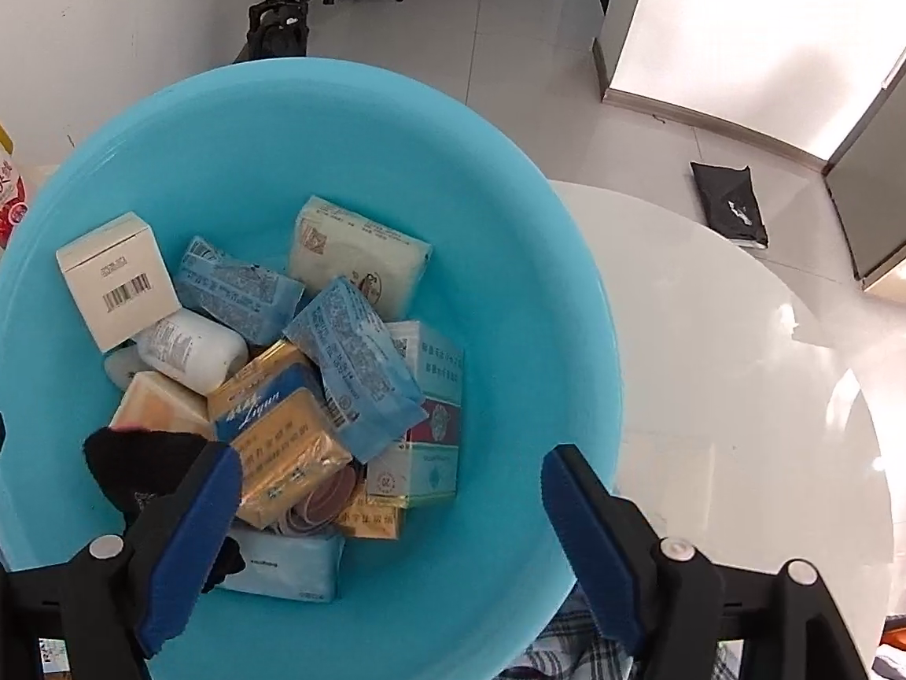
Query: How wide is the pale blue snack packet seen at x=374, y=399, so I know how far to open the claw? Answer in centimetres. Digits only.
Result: 3.5
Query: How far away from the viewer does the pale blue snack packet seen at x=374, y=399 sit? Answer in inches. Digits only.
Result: 7.9
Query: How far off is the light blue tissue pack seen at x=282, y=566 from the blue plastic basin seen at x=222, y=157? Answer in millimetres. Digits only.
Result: 216
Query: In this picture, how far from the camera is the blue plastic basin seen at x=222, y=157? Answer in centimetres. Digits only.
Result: 23.3
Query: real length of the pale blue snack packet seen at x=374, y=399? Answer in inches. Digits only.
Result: 3.0
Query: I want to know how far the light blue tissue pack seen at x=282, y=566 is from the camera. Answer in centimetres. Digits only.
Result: 22.5
